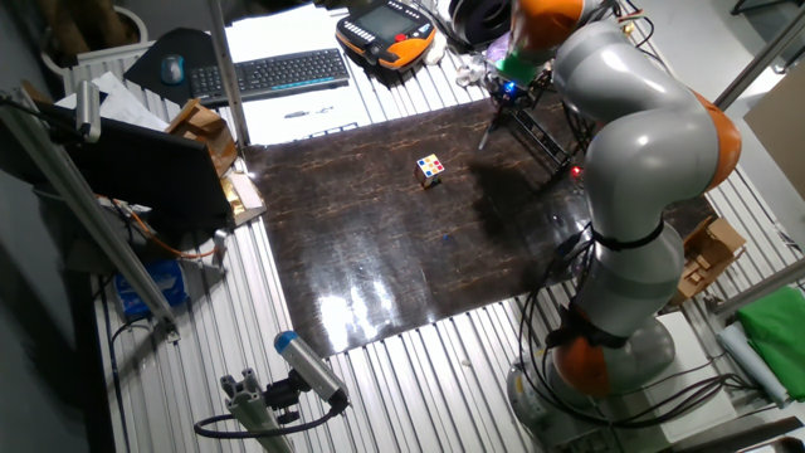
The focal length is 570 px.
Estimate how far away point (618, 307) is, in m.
0.898
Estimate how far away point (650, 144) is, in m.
0.753
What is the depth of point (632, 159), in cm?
75.4
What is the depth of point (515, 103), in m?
1.356
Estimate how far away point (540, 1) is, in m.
0.983
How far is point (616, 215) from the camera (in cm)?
80.1
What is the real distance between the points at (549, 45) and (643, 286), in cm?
48.1
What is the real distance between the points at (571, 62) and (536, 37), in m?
0.161
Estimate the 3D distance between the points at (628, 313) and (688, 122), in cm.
30.7
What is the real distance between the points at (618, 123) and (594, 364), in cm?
39.6
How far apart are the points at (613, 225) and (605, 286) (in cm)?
12.9
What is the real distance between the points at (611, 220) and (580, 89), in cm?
21.9
